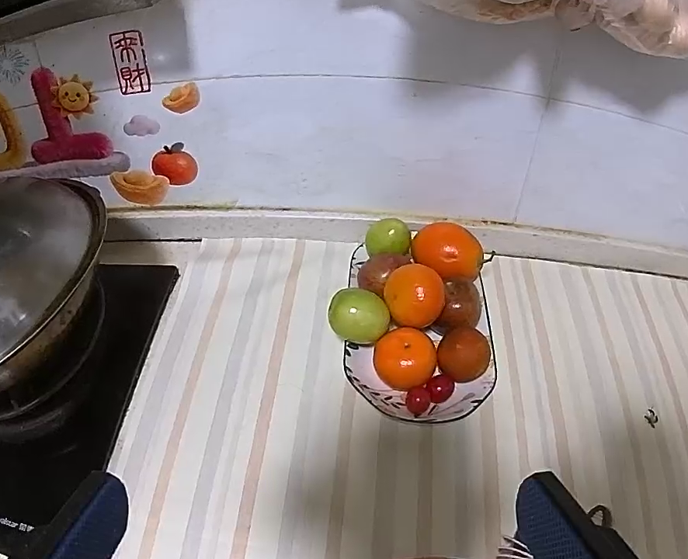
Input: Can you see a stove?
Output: Yes.
